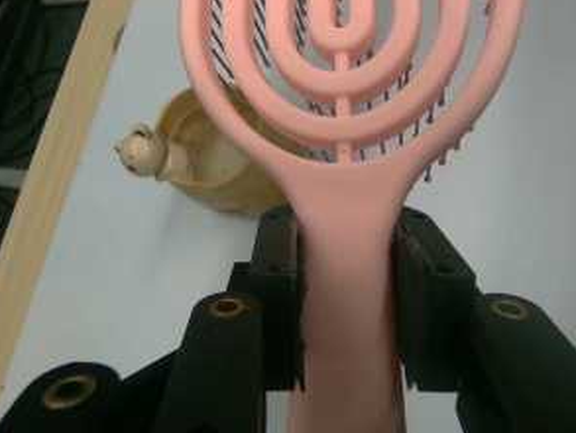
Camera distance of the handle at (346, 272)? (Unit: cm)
7.8 cm
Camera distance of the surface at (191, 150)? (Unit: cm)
27.9 cm
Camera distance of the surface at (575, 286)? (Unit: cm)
22.4 cm
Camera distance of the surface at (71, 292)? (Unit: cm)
36.4 cm
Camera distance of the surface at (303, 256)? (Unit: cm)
8.1 cm
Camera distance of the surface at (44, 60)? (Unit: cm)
168.0 cm
